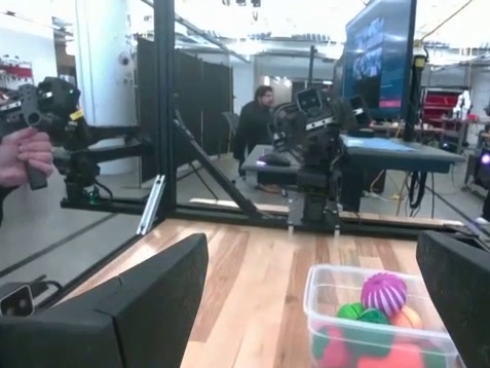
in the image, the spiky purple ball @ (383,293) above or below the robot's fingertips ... Below
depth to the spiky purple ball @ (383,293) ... 0.388 m
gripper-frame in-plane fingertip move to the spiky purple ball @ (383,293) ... Right by 0.108 m, down by 0.196 m
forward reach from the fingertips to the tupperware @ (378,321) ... 0.189 m
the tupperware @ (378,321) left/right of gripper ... Right
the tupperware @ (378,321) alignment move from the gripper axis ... Right by 0.093 m, down by 0.203 m
